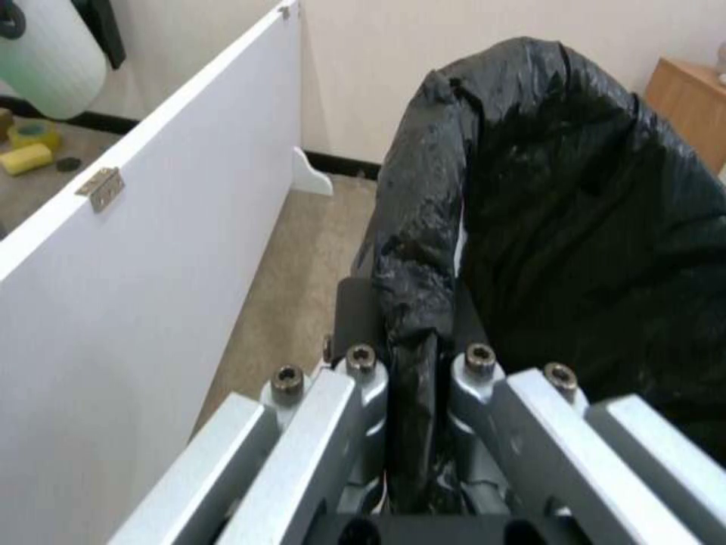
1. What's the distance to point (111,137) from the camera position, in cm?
123.6 cm.
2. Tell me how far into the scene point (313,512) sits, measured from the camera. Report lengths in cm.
6.6 cm.
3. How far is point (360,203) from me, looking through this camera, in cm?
117.5 cm.
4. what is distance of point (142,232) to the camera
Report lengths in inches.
16.8 in.
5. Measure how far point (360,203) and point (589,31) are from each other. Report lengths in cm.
73.9 cm.
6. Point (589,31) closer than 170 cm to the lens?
Yep.
